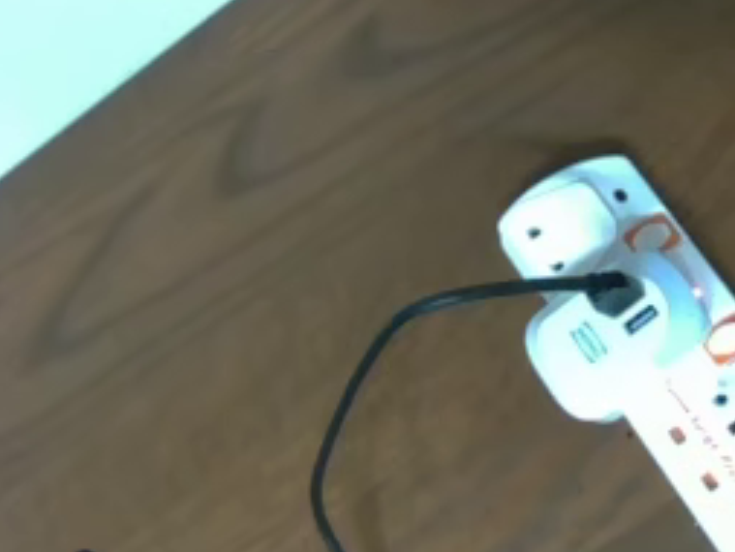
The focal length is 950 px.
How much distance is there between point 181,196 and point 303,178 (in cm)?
7.2

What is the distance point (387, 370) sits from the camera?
0.46 metres

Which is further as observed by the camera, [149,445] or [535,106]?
[149,445]

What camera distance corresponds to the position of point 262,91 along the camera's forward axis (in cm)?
52.6

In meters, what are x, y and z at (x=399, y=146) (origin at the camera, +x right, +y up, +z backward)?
(0.018, 0.065, -0.482)

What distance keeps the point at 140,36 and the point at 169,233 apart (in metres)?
0.11

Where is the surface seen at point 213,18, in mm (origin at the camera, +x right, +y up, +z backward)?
(-81, 142, -552)

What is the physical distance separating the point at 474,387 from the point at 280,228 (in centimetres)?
13.6

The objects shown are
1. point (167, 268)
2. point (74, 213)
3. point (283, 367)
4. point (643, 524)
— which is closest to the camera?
point (643, 524)

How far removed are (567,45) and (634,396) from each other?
191mm

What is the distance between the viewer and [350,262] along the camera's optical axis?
0.48 meters

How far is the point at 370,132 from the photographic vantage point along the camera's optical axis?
492 mm

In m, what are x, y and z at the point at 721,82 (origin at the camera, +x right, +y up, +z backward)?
(0.164, 0.091, -0.418)

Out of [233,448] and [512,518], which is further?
[233,448]

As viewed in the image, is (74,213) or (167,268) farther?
(74,213)

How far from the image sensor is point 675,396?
0.37m

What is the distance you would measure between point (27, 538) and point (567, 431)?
0.942 feet

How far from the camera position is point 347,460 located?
17.88 inches

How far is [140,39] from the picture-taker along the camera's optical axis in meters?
0.55

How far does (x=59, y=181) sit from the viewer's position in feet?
1.87

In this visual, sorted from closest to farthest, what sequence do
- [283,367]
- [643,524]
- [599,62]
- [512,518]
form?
[643,524]
[512,518]
[599,62]
[283,367]

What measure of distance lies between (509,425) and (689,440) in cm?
8.8

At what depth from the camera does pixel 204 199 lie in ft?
1.72
